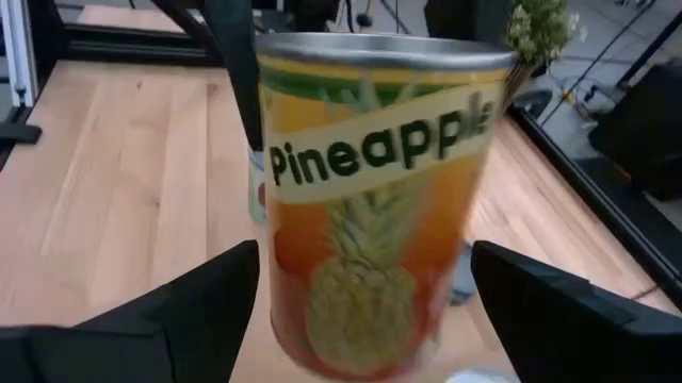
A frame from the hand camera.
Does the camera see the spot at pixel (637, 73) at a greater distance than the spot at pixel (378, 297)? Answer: Yes
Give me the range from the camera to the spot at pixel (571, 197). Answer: 20.3 inches
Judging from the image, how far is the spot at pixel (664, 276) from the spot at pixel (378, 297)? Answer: 20.5 inches
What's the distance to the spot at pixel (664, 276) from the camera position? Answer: 16.8 inches
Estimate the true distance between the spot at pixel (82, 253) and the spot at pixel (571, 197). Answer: 24.4 inches
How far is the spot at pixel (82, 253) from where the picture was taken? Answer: 12.2 inches
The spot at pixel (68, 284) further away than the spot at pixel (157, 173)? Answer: No
